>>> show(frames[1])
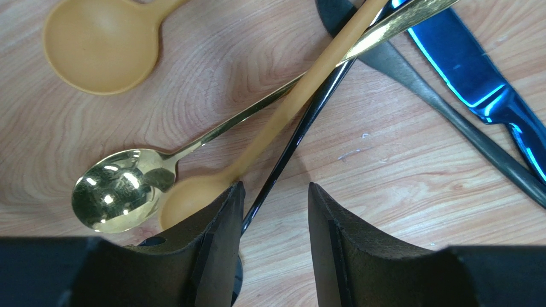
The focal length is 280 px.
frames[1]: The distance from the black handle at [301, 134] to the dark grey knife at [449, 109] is 7cm.
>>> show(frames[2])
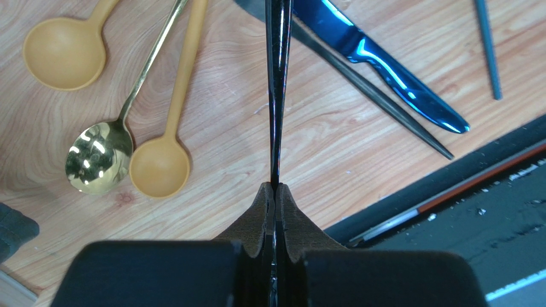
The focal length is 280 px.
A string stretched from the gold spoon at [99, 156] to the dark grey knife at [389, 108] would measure 20cm.
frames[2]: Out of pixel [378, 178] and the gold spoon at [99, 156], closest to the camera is the gold spoon at [99, 156].
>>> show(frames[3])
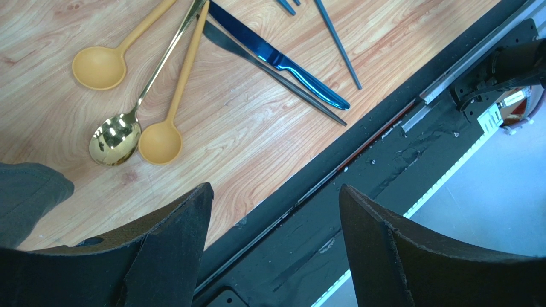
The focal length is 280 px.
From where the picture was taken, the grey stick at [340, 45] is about 34cm away.
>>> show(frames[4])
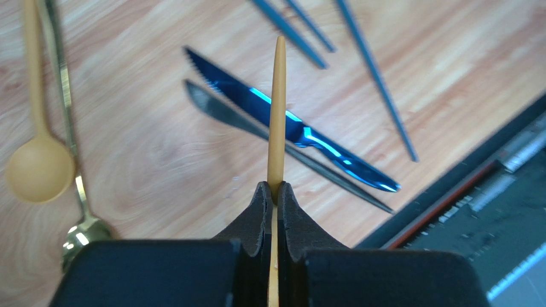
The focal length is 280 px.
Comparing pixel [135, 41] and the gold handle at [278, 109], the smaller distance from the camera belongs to the gold handle at [278, 109].
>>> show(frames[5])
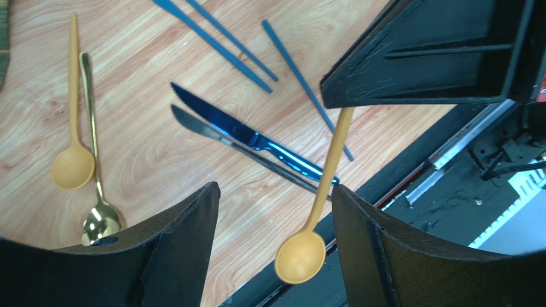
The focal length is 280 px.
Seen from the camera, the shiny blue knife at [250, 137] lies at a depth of 31cm.
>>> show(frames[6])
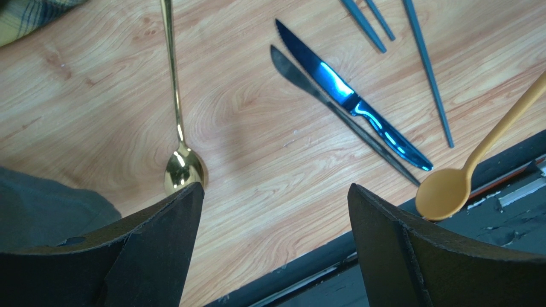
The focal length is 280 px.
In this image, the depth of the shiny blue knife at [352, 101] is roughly 27cm.
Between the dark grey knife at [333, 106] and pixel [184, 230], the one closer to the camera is pixel [184, 230].
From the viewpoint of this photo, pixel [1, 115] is 26cm away.
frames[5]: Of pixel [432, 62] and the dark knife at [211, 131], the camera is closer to pixel [432, 62].
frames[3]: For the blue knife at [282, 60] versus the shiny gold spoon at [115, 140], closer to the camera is the shiny gold spoon.
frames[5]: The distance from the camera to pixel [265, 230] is 32cm.
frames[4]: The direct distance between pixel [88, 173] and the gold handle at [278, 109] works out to 16cm.
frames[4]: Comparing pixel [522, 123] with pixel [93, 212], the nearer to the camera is pixel [93, 212].
